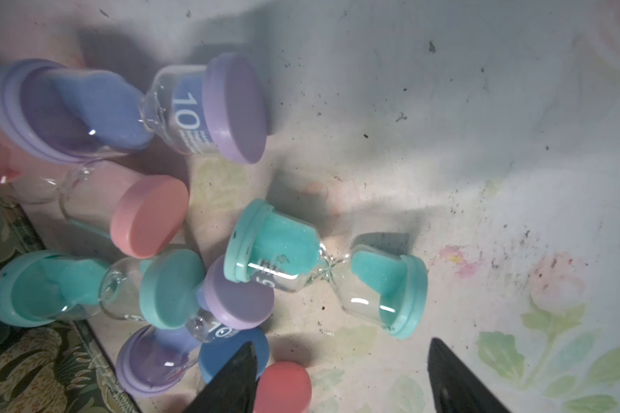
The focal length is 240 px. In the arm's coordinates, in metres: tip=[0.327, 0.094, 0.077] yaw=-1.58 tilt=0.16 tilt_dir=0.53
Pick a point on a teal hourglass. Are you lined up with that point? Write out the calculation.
Teal hourglass: at (324, 269)
Going straight down, the gripper lands at: (344, 257)
Gap right in the picture ≈ -0.014 m
Gap up in the picture ≈ -0.010 m
Picture right, in the arm's axes = (cos(yaw), sin(yaw)) = (cos(-1.58), sin(-1.58)) = (-0.009, -1.000)
Picture up, in the arm's axes = (-sin(yaw), cos(yaw)) = (1.000, -0.009)
Move = gap right × picture right + gap up × picture up = -0.014 × (-0.009, -1.000) + (-0.010) × (1.000, -0.009) = (-0.010, 0.014) m
Target = tip + move = (0.327, 0.094) + (-0.010, 0.014) = (0.317, 0.108) m
Length of the move = √((-0.010)² + 0.014²) = 0.017 m
Lined up (within 0.02 m)? 0.017 < 0.02, so yes
